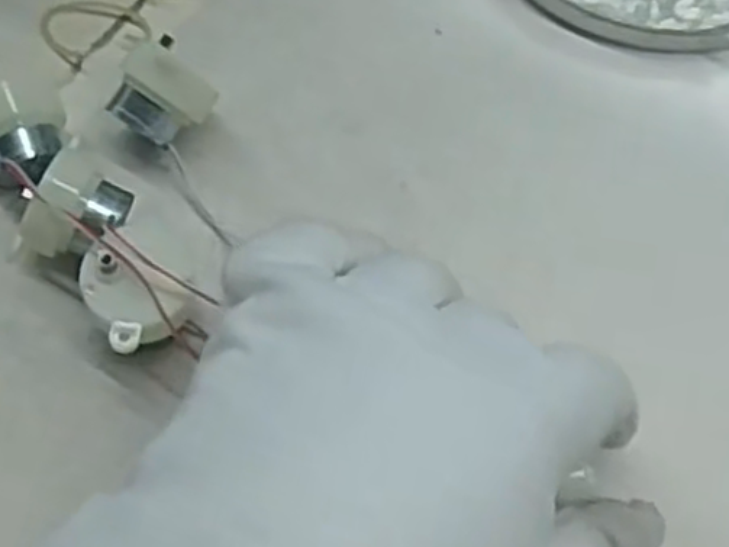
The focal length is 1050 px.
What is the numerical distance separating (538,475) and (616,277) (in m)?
0.125

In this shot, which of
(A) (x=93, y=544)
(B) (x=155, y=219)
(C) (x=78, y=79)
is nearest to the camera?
(A) (x=93, y=544)

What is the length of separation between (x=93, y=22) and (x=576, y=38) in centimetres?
17.1

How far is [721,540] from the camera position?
29.2 cm

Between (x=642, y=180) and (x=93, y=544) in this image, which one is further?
(x=642, y=180)

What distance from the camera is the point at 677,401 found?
0.308 metres

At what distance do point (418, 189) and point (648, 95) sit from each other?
9.0 cm

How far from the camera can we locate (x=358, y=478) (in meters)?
0.190

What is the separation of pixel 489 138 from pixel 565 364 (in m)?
0.131

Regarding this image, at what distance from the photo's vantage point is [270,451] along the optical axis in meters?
0.195

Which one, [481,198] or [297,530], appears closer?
[297,530]

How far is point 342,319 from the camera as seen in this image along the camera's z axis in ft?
0.716

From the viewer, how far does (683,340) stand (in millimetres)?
318

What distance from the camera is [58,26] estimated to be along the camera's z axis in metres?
0.359

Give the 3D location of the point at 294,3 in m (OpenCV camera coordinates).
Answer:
(-0.025, -0.098, 0.373)

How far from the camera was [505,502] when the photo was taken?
0.207 metres

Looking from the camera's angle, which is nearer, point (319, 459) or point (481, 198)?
point (319, 459)

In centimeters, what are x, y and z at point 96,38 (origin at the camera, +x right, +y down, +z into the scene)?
(-9.4, -8.3, 35.8)

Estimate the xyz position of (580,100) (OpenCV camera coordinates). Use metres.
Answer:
(0.073, -0.059, 0.362)

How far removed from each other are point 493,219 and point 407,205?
0.088 ft

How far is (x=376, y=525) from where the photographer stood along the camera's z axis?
18.7cm

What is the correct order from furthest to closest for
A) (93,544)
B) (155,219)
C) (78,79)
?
(78,79) > (155,219) > (93,544)

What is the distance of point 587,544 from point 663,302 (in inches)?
4.04
